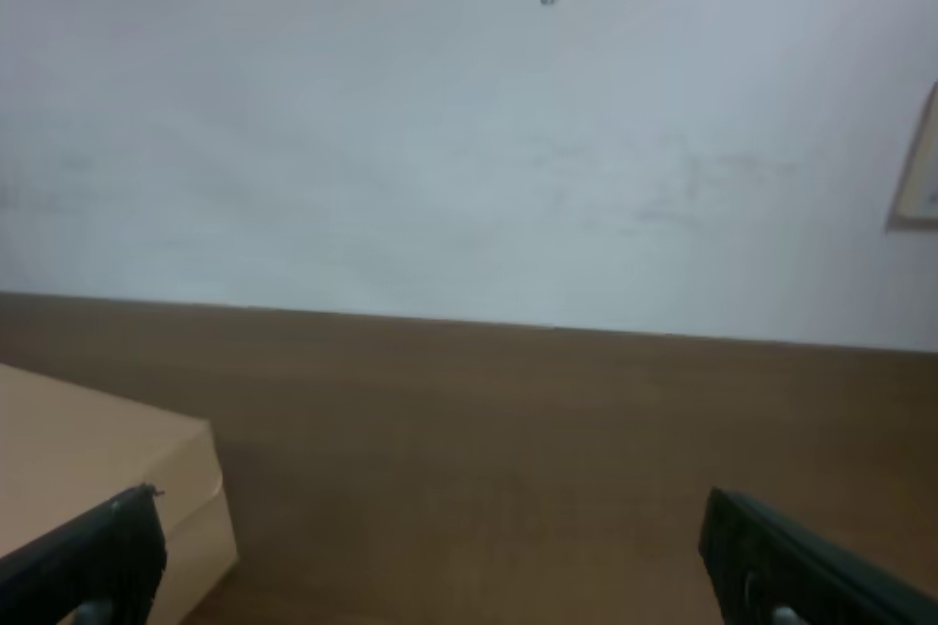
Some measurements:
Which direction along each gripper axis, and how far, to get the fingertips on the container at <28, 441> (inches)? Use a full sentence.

The fingertips will meet the container at <28, 441> after a gripper-frame move of 8.2 inches to the left, 4.2 inches down and 6.2 inches forward.

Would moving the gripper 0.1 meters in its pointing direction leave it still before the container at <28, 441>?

yep

